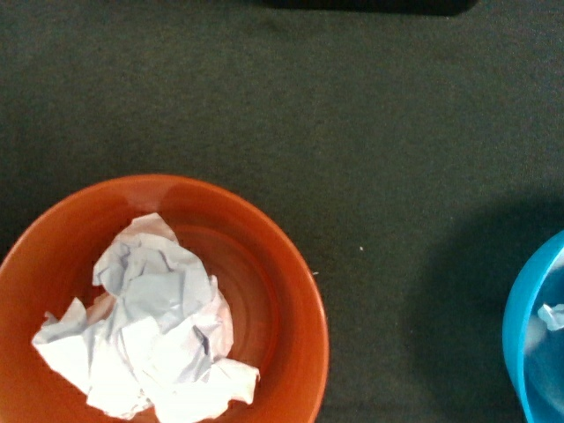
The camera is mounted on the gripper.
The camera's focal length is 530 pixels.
Operator: Based on this photo, what's the distance between the red bowl near (291, 291) and pixel (491, 241)? I need it in mm. No need to be exact.
Robot: Roughly 88 mm
Operator: Using depth, how far is pixel (25, 285) from pixel (78, 405)? I need it in mm. No need to be exact.
Robot: Roughly 55 mm
Operator: Distance of the red bowl near (291, 291) from the lens? I need it in mm. No need to be exact.
Robot: Roughly 213 mm
Operator: How far back from the lens is pixel (63, 66)? I need it in mm. No need to be exact.
Robot: Roughly 232 mm
Operator: What is the direct line distance between pixel (18, 409) and pixel (316, 379)? I need it in mm. No need to be exact.
Robot: Roughly 108 mm
